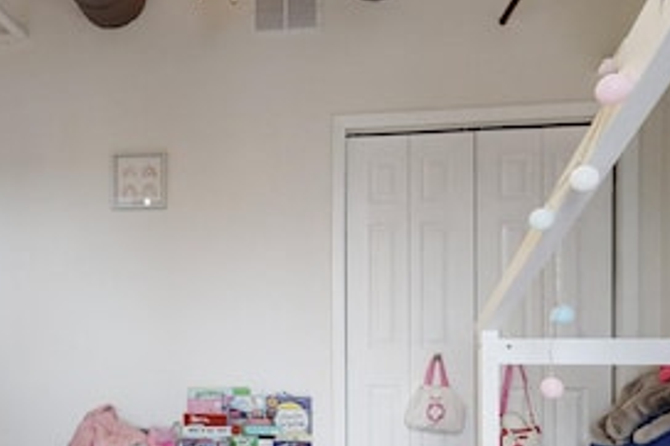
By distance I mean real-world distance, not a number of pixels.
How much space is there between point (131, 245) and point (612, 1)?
8.22 ft

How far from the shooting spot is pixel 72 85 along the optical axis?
293cm

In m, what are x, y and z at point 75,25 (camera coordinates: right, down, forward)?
(-1.36, -1.00, 2.96)

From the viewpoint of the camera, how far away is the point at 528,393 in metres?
2.88

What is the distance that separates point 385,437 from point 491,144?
59.0 inches

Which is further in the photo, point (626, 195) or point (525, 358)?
point (626, 195)

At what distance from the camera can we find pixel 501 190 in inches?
119

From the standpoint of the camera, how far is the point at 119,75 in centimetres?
295

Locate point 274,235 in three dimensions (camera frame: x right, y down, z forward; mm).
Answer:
(-327, 76, 2894)

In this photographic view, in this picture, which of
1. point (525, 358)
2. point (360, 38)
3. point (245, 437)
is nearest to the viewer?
point (525, 358)

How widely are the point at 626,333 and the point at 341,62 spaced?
1.84 m

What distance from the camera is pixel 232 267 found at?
113 inches

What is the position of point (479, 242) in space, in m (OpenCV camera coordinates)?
(0.65, 0.12, 2.98)

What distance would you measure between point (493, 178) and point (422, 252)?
18.7 inches

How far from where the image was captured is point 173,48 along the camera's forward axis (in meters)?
2.98

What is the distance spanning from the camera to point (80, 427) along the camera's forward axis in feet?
8.06

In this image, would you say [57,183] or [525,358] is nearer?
[525,358]

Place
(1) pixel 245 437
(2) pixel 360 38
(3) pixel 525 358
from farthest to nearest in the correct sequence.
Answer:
(2) pixel 360 38 → (1) pixel 245 437 → (3) pixel 525 358

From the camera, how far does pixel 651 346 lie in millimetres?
1574

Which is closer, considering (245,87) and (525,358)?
(525,358)

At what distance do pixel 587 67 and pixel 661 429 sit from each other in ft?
5.50

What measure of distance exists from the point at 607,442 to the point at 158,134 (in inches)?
96.2

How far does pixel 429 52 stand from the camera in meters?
3.05
